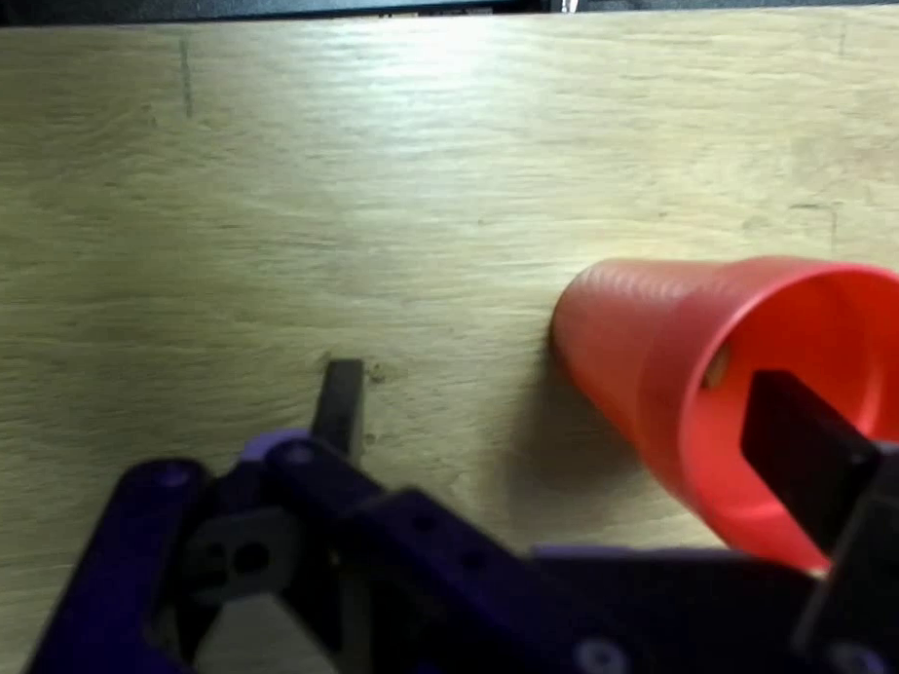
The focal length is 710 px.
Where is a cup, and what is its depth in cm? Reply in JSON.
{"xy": [629, 328], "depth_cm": 20.2}
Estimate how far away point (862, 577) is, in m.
0.083
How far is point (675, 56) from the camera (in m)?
0.255
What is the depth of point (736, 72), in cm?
26.0
